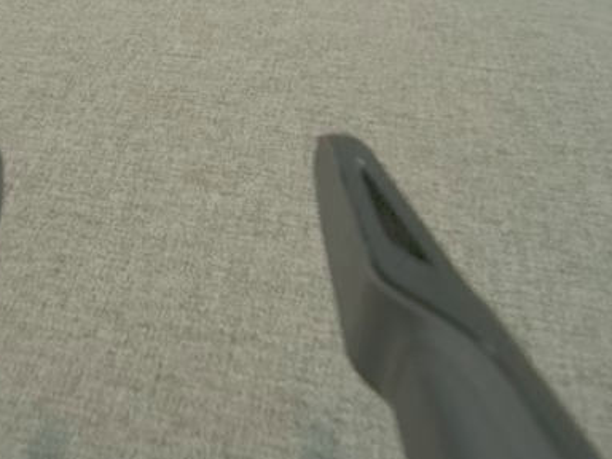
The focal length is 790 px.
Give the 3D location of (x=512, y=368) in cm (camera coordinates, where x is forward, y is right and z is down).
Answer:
(8.2, 1.8, 1.2)

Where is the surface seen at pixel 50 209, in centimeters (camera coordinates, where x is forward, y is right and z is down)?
(18.0, -6.0, -0.4)

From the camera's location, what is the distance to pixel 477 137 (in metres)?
0.219

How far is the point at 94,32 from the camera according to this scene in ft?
0.781

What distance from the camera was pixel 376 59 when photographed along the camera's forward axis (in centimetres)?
24.3

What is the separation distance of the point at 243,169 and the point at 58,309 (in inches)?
2.35

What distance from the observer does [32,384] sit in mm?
151

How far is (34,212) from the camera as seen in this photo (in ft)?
0.588

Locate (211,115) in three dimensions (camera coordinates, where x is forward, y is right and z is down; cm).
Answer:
(21.2, -2.5, -3.0)

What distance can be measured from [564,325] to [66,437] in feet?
0.332

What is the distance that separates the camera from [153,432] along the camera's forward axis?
149 mm

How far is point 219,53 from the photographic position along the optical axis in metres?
0.236

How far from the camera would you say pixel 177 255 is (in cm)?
17.7

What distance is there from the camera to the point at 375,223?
9.6cm
